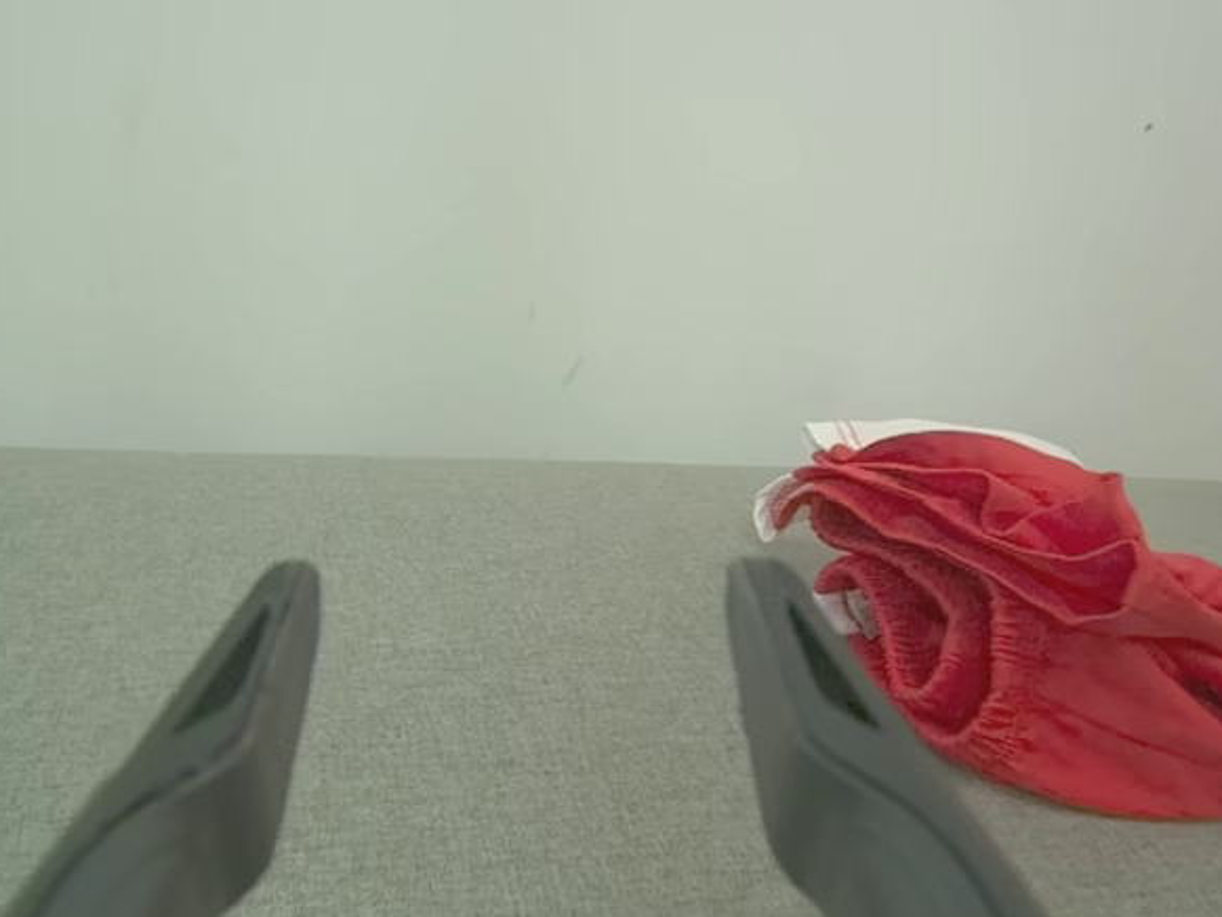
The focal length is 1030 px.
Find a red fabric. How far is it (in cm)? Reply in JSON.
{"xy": [1094, 663], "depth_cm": 27.5}
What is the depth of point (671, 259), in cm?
62.7
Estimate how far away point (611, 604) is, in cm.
35.3
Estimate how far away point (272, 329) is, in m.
0.598
